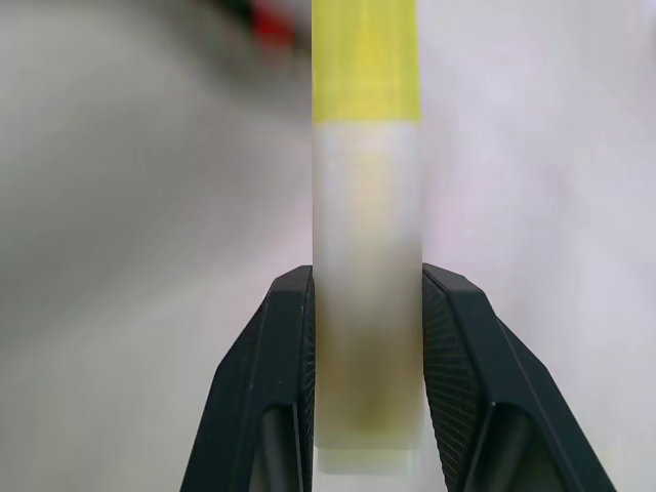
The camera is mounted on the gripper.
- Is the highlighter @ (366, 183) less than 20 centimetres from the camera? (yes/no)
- yes
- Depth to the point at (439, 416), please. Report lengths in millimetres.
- 73 millimetres
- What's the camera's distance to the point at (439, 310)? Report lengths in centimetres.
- 7.5 centimetres
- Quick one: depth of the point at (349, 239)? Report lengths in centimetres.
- 8.6 centimetres
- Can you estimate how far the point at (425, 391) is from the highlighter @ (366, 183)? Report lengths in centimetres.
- 4.6 centimetres
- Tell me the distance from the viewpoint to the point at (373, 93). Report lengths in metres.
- 0.087 metres
